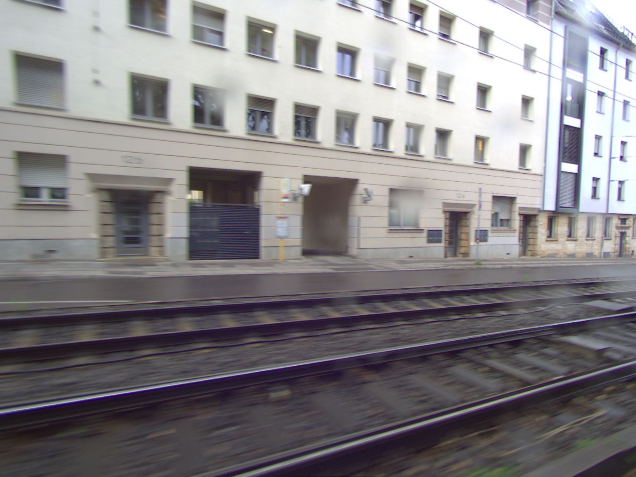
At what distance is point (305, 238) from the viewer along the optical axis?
985 inches

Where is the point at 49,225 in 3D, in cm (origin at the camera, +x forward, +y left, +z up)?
(1313, 863, 38)

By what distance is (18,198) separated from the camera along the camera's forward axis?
12.7 m

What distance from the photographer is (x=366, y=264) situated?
53.2ft

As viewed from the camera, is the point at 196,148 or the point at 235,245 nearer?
the point at 196,148

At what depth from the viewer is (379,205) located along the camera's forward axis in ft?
63.3

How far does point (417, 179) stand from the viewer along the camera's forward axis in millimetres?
20398

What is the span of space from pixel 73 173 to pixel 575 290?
603 inches

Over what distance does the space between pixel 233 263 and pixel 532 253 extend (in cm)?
2068

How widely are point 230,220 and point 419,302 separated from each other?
989 cm

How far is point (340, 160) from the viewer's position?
18.1 meters

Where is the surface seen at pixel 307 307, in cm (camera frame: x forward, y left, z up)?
(743, 20, -125)

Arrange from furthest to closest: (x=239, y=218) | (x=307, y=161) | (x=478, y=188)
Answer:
1. (x=478, y=188)
2. (x=307, y=161)
3. (x=239, y=218)

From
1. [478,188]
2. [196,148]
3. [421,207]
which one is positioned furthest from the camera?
[421,207]

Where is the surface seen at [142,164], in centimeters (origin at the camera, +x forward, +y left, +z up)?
(1428, 620, 252)

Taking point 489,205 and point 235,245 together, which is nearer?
point 235,245

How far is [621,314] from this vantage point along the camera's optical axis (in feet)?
23.5

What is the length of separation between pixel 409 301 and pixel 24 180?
12705 millimetres

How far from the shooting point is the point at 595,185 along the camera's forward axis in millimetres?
28956

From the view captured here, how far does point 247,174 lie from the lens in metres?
20.0

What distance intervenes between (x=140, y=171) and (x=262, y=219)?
4822 mm

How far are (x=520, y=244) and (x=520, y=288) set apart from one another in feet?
57.3

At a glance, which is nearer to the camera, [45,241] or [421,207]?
[45,241]
